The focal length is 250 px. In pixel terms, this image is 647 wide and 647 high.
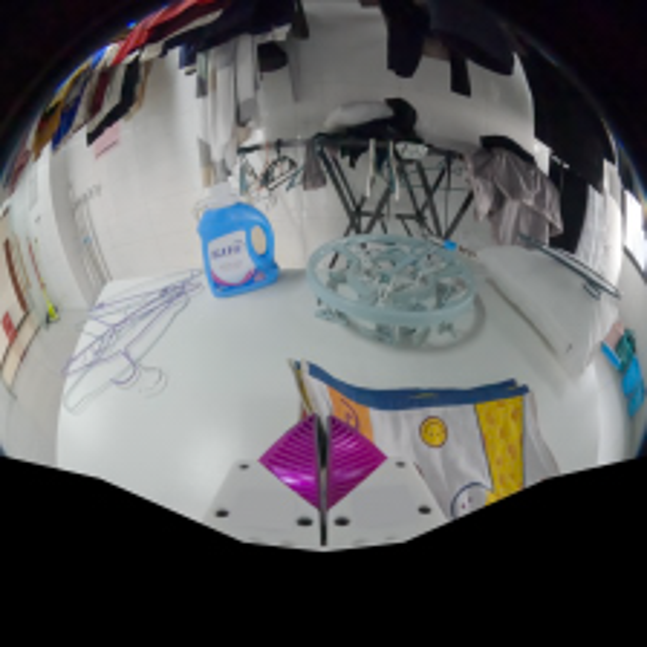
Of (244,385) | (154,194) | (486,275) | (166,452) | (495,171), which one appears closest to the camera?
(166,452)

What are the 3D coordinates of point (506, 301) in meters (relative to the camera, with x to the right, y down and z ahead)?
(0.422, -0.048, 0.468)

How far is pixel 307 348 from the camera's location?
1.275 ft

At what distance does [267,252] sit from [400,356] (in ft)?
1.10

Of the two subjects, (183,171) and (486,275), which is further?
(183,171)

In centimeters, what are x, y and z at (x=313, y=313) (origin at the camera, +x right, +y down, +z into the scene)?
(-1.9, -1.7, 45.6)

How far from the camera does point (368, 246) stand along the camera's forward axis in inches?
21.26

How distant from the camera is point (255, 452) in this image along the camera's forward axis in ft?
0.84

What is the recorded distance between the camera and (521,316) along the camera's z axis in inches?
16.84

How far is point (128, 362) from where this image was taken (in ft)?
1.17

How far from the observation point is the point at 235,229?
1.427 ft

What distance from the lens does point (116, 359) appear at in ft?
1.18

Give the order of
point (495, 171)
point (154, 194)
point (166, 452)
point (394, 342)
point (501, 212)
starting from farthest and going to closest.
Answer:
point (154, 194) → point (501, 212) → point (495, 171) → point (394, 342) → point (166, 452)

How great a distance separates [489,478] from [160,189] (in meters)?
2.09

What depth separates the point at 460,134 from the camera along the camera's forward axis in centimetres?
104.3

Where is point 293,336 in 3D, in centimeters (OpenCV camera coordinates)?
(-5.0, 2.3, 41.1)

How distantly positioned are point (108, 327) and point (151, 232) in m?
1.56

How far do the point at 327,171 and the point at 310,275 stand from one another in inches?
28.27

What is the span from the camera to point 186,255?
1681 mm

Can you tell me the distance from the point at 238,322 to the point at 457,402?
1.246 feet

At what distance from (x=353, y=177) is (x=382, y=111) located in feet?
1.70

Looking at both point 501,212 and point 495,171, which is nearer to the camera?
point 495,171

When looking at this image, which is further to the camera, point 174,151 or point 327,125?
point 174,151
